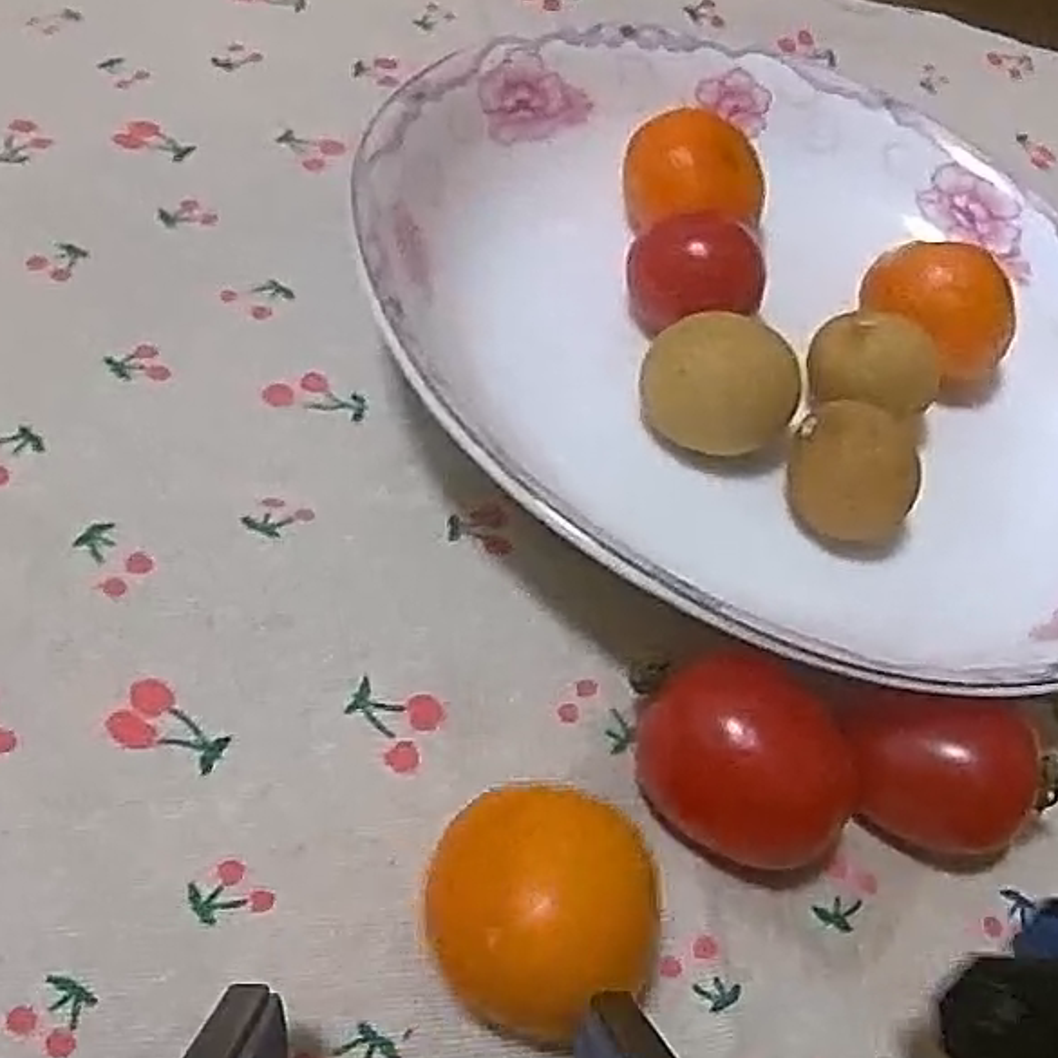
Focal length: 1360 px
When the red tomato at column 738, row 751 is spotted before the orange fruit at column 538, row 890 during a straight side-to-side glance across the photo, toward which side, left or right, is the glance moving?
left
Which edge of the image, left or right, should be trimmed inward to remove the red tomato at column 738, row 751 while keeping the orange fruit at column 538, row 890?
right
